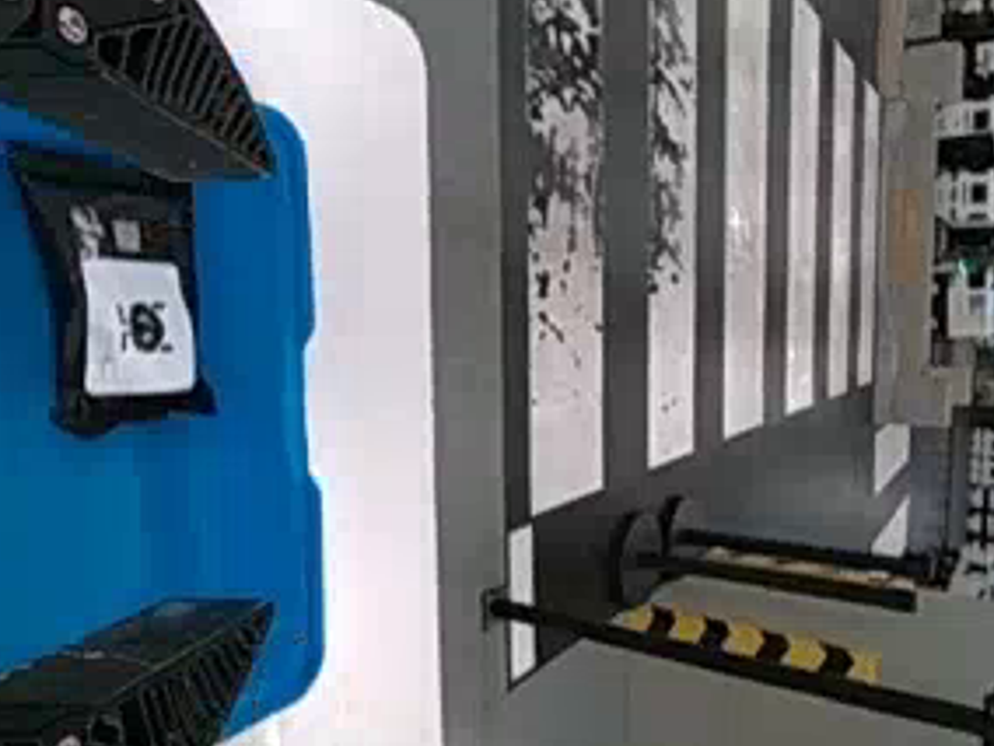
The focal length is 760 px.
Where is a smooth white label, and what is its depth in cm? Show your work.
Pixel: (141, 330)
Edges: (137, 262), (140, 392)
Span in the image = √((140 − 137)² + (392 − 262)²) = 130 px
Actual span ≈ 6.4 cm
Distance = focal length × actual span / span in the image = 760 × 6.4 / 130 = 37.4 cm
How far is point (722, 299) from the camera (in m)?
3.204
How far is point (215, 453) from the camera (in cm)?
42.8
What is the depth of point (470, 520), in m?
1.861
